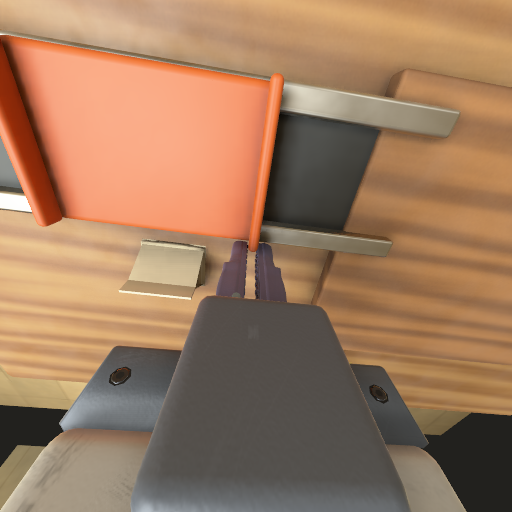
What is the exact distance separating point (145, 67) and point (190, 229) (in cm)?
9.3

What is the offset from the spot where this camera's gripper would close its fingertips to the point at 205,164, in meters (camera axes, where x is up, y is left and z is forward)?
(0.055, 0.029, -0.035)

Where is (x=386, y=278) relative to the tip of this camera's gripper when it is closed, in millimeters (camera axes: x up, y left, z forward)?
(-26, -130, 31)

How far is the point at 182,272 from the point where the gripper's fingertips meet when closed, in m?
0.068

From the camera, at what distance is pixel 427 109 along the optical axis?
0.409 ft

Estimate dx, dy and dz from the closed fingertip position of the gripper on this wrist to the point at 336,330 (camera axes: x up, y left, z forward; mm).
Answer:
(-89, -96, 68)

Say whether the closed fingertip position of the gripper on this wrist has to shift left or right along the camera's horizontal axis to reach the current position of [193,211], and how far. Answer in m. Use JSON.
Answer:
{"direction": "left", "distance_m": 0.041}

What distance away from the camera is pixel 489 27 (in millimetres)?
125

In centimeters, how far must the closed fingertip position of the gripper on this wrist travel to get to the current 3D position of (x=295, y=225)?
4.3

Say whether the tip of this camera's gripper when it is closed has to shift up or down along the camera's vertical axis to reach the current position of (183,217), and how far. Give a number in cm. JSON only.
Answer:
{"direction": "up", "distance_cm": 2.4}

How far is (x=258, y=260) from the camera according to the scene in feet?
0.455

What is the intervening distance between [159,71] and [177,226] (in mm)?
89

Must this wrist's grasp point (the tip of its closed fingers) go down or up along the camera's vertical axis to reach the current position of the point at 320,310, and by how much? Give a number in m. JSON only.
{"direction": "down", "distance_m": 0.017}

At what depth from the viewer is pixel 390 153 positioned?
0.478 feet

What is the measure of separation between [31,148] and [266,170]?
5.56 inches

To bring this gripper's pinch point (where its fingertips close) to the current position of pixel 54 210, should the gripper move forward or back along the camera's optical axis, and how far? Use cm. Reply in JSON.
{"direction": "back", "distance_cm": 2.6}

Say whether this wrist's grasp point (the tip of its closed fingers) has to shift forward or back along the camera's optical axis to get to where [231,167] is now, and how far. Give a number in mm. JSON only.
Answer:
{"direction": "back", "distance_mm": 35}

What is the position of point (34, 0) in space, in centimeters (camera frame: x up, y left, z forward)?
(15.0, 13.0, 12.1)

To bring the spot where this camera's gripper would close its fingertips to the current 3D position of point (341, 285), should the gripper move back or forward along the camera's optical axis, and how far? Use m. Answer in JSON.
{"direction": "forward", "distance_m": 0.036}

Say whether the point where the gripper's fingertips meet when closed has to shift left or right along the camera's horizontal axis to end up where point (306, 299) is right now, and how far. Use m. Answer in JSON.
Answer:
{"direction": "right", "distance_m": 0.061}
